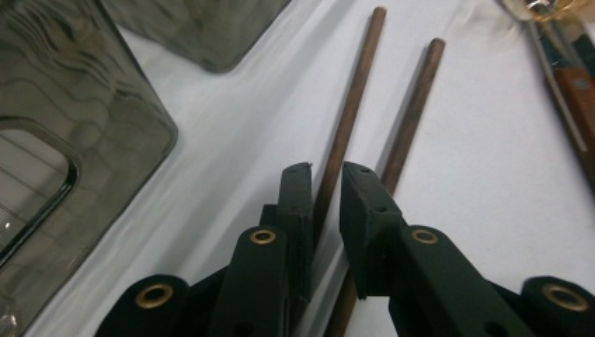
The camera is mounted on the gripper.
Input: Can you tell if the surface at column 562, row 254 is closer to the camera than the surface at column 560, row 131?
Output: yes
Input: By how much does the camera's distance to the surface at column 388, row 45 exceed its distance to the surface at column 420, row 239 in inches? Round it. Reply in plain English.
Output: Depth-wise, the surface at column 388, row 45 exceeds the surface at column 420, row 239 by 3 inches.
Input: Please compare the surface at column 508, row 186 and the surface at column 306, row 201 and say which is nearer to the camera. Reply in plain English.
Output: Of the surface at column 306, row 201 and the surface at column 508, row 186, the one nearer the lens is the surface at column 306, row 201.
Input: How far into the scene is the surface at column 512, row 219, counting from the camera in inches? Round it. Reply in plain English.
Output: The picture puts the surface at column 512, row 219 at a depth of 5 inches.
